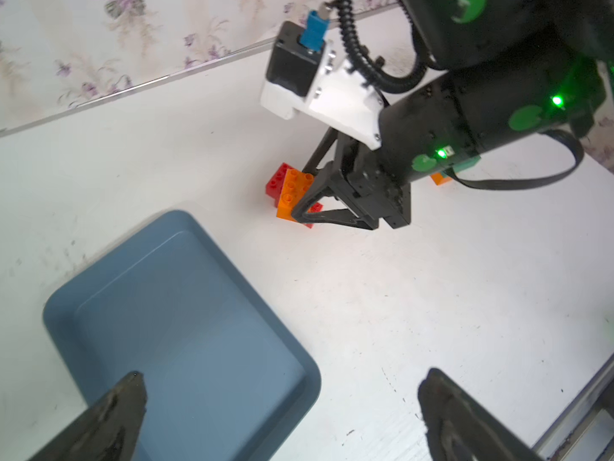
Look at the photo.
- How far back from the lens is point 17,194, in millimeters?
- Approx. 380 mm
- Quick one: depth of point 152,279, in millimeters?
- Approx. 354 mm
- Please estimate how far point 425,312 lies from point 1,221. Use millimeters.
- Approx. 583 mm
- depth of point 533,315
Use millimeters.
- Approx. 407 mm
